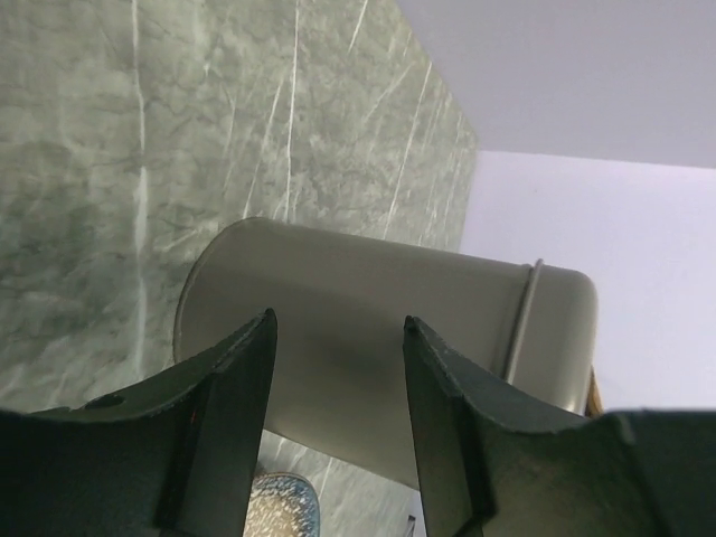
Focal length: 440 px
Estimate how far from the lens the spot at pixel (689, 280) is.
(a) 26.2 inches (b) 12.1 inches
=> (a)
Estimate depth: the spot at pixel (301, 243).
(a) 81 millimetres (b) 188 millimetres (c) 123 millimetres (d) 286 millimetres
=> (b)
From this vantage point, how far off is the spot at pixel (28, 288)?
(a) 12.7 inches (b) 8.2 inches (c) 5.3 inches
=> (c)
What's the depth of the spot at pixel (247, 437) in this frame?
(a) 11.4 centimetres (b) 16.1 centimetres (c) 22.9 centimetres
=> (a)
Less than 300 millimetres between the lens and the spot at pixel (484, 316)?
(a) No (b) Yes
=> (b)
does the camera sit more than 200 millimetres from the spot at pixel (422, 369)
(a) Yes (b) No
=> (b)
